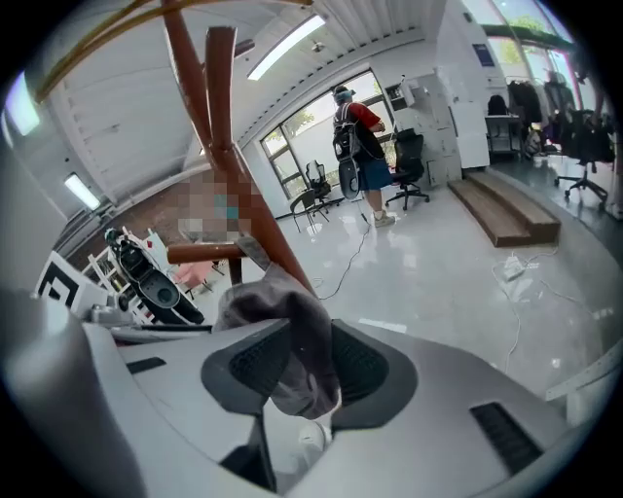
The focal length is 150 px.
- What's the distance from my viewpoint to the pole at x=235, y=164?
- It's about 0.12 m away.
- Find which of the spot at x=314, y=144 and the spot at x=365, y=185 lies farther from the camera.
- The spot at x=314, y=144 is the more distant one.
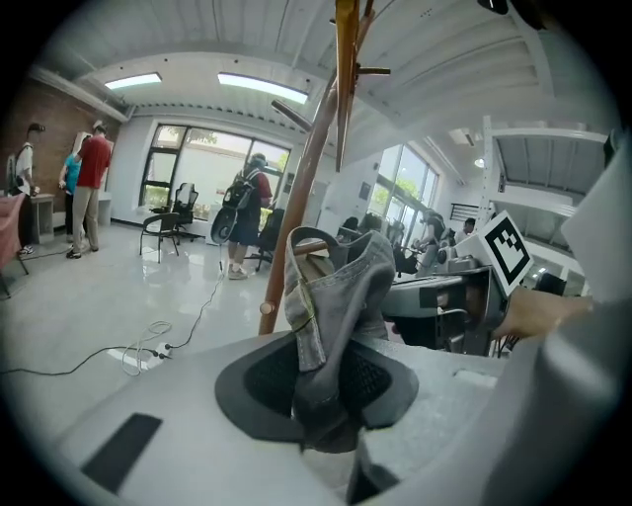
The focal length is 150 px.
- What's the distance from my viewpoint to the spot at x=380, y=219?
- It's about 3.83 m away.
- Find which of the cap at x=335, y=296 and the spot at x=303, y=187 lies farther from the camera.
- The spot at x=303, y=187 is the more distant one.
